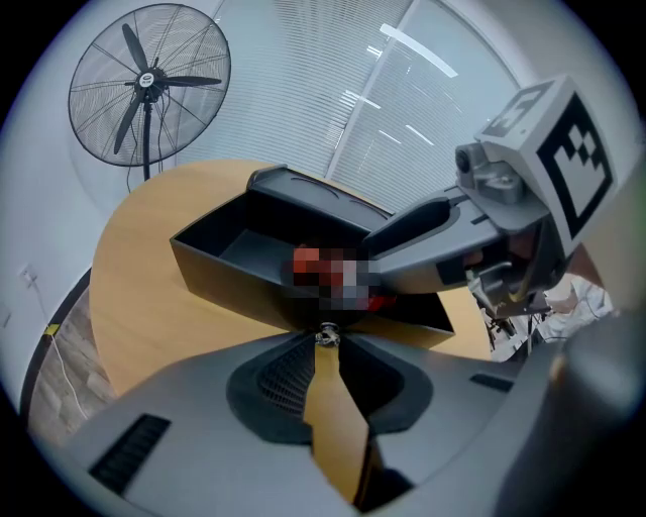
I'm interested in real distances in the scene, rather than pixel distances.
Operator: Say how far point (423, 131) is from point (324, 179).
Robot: About 70.5 centimetres apart.
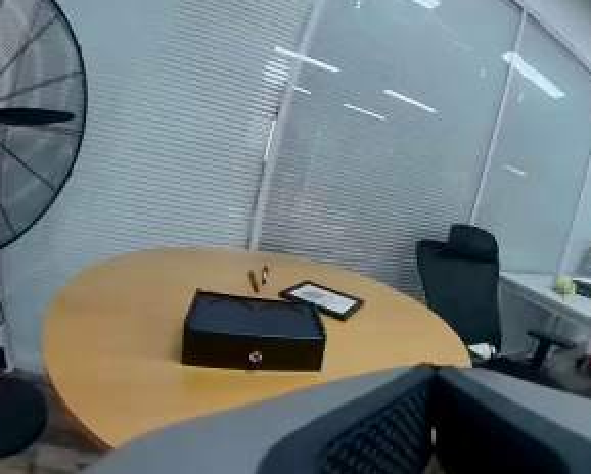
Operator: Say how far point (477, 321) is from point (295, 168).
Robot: About 109.8 centimetres apart.
